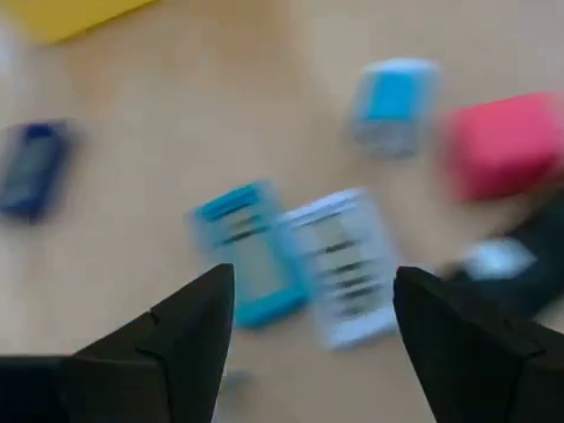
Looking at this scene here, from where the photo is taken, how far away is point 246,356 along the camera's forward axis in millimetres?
166

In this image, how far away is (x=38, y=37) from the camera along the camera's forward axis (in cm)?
28.8

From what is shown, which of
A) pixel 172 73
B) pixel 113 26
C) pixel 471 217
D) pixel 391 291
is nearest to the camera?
pixel 391 291

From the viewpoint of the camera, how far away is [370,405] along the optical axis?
5.86 inches

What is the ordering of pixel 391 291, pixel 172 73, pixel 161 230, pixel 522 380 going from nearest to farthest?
pixel 522 380, pixel 391 291, pixel 161 230, pixel 172 73

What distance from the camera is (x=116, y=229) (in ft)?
0.682

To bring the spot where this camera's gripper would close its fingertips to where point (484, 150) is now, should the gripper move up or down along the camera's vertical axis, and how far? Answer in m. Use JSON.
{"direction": "up", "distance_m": 0.043}

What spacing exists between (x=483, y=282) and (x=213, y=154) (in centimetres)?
14.9

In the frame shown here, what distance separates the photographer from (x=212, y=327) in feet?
0.269

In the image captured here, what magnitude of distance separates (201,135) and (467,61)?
0.154 meters

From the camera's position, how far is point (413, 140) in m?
0.177

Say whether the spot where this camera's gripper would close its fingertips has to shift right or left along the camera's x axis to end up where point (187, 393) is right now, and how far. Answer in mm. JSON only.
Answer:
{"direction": "left", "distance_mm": 26}

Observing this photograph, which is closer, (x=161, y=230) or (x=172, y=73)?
(x=161, y=230)

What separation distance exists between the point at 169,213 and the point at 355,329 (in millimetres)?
115

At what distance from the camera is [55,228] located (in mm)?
217

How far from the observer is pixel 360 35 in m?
0.233

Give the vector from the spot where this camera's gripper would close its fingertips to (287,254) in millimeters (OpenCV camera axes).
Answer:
(-7, 0, 57)

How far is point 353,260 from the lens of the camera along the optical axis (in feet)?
0.525

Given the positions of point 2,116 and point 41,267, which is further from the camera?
point 2,116

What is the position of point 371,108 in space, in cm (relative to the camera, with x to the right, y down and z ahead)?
(4.1, -4.7, 17.6)

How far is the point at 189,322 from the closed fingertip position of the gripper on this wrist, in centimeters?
4.8

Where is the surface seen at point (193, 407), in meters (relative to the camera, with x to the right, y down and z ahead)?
(-0.017, 0.038, 0.072)

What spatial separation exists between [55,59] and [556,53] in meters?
0.329

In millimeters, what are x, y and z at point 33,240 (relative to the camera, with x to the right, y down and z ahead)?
(-144, 17, 216)

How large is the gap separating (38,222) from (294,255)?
16.0cm

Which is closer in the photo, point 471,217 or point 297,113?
point 471,217

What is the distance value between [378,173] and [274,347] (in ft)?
0.319
